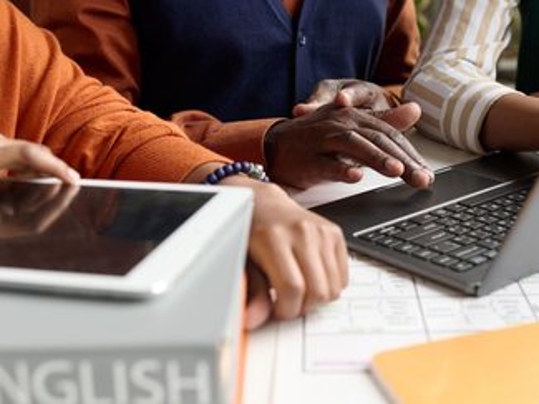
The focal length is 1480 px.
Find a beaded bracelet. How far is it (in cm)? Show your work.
Position in the image: (237, 169)
Edges: (206, 177), (264, 169)
Apparent span = √((264 − 206)² + (177 − 169)²) = 59 px
Real span ≈ 4.7 cm
Distance from the camera = focal length × real span ÷ apparent span = 1480 × 4.7 ÷ 59 = 117.9 cm
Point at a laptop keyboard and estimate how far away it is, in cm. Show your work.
Position in the image: (455, 229)
Edges: (357, 237), (521, 207)
Apparent span = √((521 − 357)² + (237 − 207)²) = 167 px
Real span ≈ 13.0 cm
Distance from the camera = focal length × real span ÷ apparent span = 1480 × 13.0 ÷ 167 = 115.2 cm
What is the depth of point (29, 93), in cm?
134.4
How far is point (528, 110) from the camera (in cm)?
139.6
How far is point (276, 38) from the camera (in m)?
1.65
